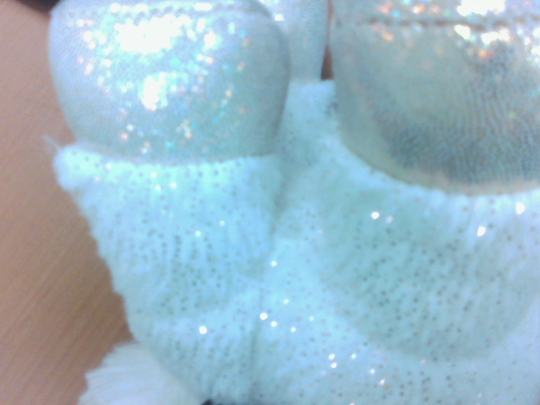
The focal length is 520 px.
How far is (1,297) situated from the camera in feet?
0.502

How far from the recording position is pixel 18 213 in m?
0.157

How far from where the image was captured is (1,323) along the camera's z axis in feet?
0.499

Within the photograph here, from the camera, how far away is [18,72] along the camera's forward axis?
0.161 m

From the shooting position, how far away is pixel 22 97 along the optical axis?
16.1cm

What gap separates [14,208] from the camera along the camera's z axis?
15.7cm

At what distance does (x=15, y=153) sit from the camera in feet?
0.520

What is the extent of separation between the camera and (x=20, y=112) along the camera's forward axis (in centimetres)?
16.0

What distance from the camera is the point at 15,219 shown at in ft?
0.513
